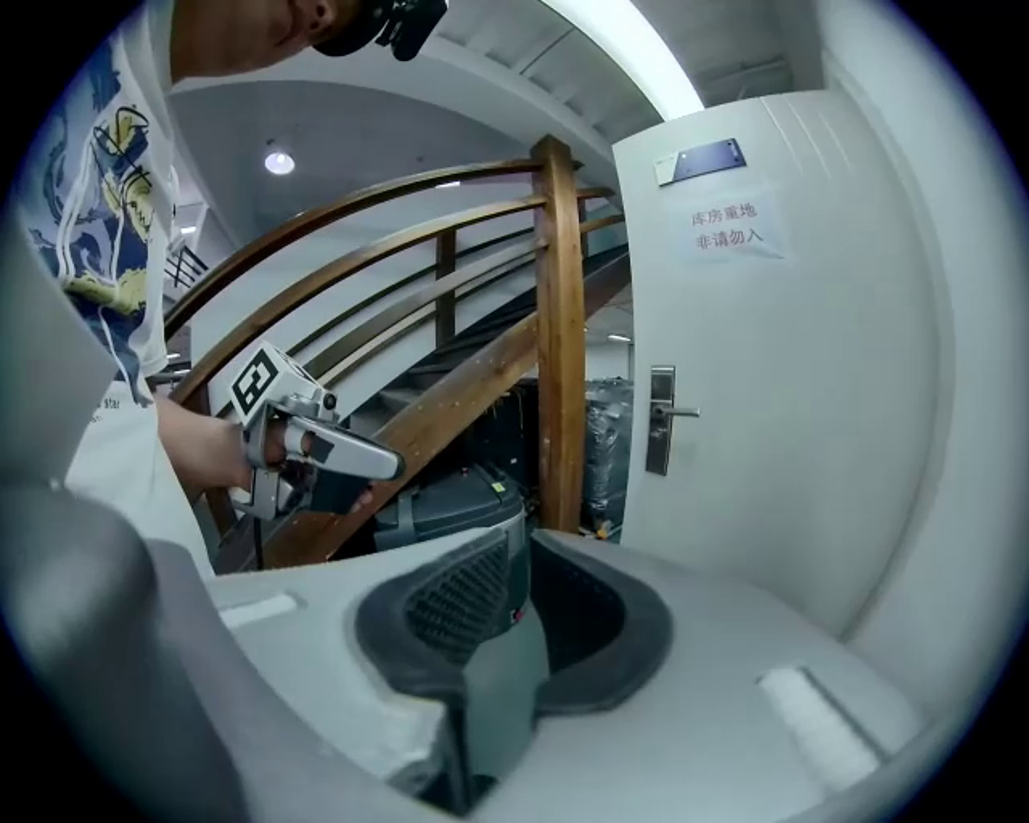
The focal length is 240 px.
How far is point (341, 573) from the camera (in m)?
0.045
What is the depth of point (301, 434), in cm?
15.7
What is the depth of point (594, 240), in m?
2.821
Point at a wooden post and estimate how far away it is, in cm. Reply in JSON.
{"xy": [558, 270], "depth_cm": 89.1}
